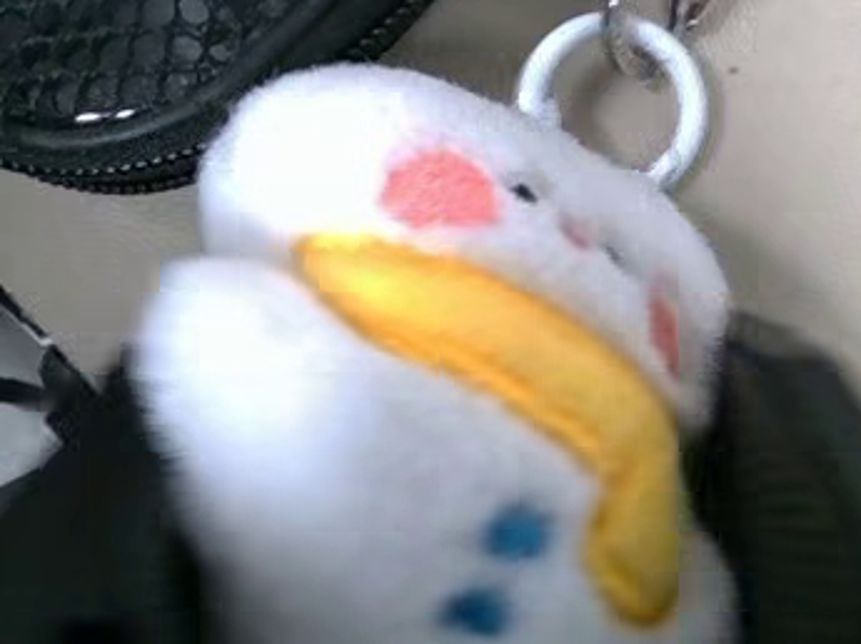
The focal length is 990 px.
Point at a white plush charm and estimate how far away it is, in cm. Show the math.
Pixel: (428, 363)
Edge pixels: (164, 445), (681, 436)
Apparent size = √((681 − 164)² + (445 − 436)²) = 517 px
Real size ≈ 3.7 cm
Distance = focal length × real size ÷ apparent size = 990 × 3.7 ÷ 517 = 7.1 cm
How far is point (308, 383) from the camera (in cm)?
6.7
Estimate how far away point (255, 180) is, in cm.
7.7
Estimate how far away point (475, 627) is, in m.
0.07
